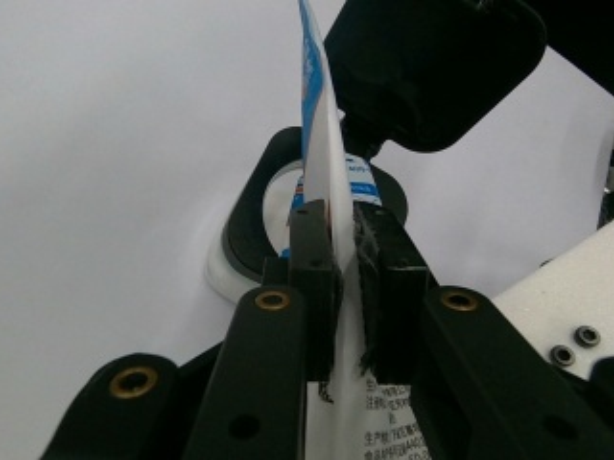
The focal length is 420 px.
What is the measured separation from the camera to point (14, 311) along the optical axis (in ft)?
0.655

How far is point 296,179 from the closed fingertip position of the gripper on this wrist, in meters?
0.087

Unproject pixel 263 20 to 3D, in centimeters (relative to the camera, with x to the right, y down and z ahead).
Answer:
(-3.2, -15.6, 30.7)

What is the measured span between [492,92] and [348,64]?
59 mm

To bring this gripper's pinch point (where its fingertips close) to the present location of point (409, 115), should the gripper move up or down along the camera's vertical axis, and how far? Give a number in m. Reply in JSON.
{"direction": "up", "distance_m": 0.052}

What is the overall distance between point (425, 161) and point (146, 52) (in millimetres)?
211

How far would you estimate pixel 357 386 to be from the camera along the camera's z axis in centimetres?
8.7

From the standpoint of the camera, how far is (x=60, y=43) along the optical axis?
0.814 ft

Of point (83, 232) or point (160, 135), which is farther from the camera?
point (160, 135)

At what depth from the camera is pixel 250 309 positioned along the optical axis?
7.2 centimetres

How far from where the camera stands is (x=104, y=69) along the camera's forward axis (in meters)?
0.253

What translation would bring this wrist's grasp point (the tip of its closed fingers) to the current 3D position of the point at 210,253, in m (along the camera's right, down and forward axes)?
(-0.063, 0.012, 0.125)

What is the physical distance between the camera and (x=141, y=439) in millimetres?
50

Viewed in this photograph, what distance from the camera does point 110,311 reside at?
215 millimetres

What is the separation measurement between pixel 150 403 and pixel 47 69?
25.6 cm

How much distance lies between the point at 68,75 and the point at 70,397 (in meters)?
0.182

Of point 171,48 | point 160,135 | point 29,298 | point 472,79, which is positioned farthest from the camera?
point 171,48

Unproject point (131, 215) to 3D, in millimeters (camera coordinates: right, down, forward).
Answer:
(-99, -8, 233)

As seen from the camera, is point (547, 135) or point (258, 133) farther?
point (547, 135)

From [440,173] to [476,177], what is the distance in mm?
35

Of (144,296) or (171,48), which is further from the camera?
(171,48)

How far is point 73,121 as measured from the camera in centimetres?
23.7

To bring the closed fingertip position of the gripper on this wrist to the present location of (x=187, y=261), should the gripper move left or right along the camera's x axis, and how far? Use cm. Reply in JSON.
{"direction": "left", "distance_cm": 7.6}

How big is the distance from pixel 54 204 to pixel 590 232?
0.405 meters

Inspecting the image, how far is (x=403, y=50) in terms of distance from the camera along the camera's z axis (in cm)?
16.3

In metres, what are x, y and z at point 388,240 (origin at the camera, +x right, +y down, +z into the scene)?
(0.018, 0.002, 0.091)

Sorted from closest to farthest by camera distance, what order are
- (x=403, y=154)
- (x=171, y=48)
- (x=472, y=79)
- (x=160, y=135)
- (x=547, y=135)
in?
1. (x=472, y=79)
2. (x=160, y=135)
3. (x=171, y=48)
4. (x=403, y=154)
5. (x=547, y=135)
